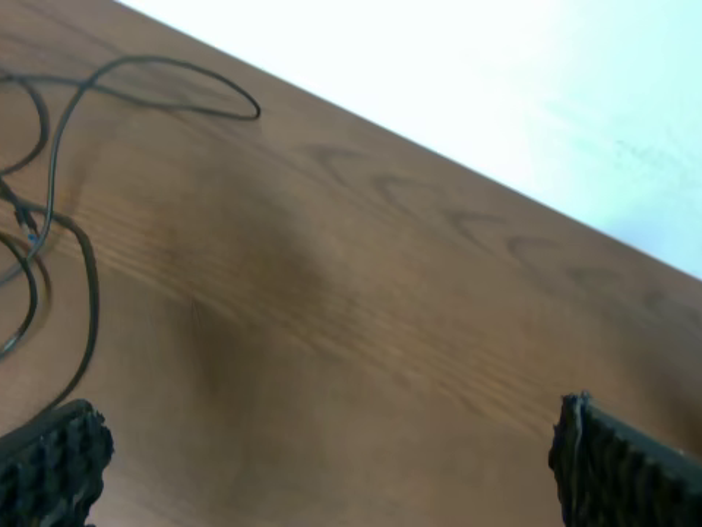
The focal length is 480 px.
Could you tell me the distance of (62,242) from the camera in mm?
436

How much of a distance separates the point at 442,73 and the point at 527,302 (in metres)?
0.308

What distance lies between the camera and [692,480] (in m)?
0.067

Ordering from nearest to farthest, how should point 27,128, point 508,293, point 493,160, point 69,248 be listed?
1. point 69,248
2. point 27,128
3. point 508,293
4. point 493,160

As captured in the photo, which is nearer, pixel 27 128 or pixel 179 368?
pixel 179 368

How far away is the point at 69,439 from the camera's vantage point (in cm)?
8.4

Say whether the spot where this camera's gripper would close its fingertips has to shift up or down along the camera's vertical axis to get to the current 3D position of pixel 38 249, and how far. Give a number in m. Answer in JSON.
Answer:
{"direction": "up", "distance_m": 0.047}

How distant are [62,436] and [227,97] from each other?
0.572m

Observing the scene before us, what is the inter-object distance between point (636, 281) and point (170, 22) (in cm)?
75.7

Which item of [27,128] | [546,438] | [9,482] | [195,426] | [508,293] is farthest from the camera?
[508,293]

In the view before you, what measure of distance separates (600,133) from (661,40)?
126 mm

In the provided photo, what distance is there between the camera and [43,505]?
0.261 ft

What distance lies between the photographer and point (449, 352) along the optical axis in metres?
0.542

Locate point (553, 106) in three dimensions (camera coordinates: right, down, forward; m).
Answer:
(0.250, -0.195, 0.594)

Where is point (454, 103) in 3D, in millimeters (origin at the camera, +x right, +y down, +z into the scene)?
(133, -207, 618)

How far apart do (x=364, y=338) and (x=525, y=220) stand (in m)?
0.334

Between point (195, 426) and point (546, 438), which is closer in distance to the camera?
point (195, 426)

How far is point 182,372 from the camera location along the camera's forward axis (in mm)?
425

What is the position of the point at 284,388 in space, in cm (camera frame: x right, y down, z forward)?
(-6.4, 12.0, 45.3)

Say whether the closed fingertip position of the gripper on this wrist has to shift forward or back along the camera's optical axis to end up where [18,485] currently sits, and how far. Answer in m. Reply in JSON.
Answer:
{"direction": "back", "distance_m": 0.025}

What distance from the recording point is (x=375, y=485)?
44.4cm

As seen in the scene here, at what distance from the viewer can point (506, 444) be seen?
515 millimetres

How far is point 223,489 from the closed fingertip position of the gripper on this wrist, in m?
0.354

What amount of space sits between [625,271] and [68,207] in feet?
2.441

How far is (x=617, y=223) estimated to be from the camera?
2.388 feet

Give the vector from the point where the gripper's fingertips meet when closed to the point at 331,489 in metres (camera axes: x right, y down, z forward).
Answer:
(-0.014, 0.171, 0.332)

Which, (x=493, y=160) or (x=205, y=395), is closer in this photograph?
(x=205, y=395)
